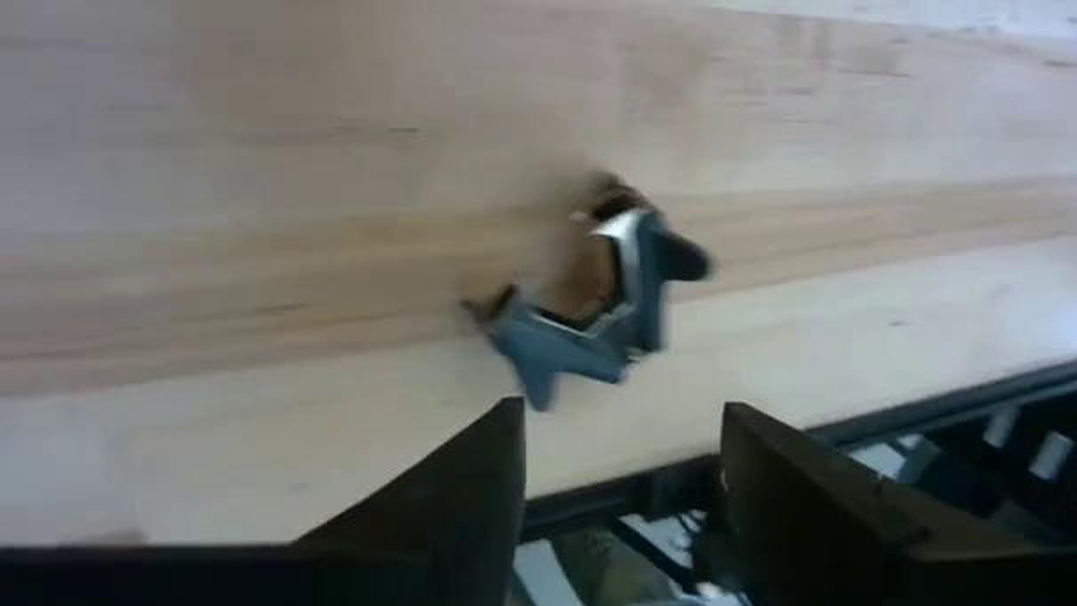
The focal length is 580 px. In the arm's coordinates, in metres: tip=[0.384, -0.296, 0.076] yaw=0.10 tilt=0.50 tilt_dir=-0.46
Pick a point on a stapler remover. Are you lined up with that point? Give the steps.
Stapler remover: pixel (642, 299)
Going straight down, the gripper lands at: (540, 314)
Gap right in the image ≈ 0.028 m
Gap up in the image ≈ -0.002 m
Image right, in the arm's axes = (cos(yaw), sin(yaw)) = (cos(0.10), sin(0.10)) = (0.995, 0.100)
Image up, in the arm's axes = (-sin(yaw), cos(yaw)) = (-0.100, 0.995)
Move = gap right × image right + gap up × image up = 0.028 × (0.995, 0.100) + (-0.002) × (-0.100, 0.995) = (0.028, 0.001) m
Target = tip + move = (0.384, -0.296) + (0.028, 0.001) = (0.412, -0.295) m
Distance to move = √(0.028² + 0.001²) = 0.028 m
Lined up (within 0.02 m)? 0.028 ≥ 0.02, so no
